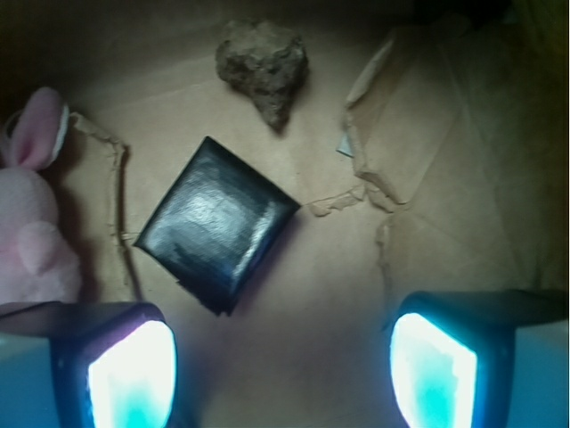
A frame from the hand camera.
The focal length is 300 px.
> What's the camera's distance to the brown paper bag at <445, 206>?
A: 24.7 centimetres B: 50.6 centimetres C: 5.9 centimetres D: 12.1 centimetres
D: 12.1 centimetres
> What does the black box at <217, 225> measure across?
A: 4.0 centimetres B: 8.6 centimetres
A: 4.0 centimetres
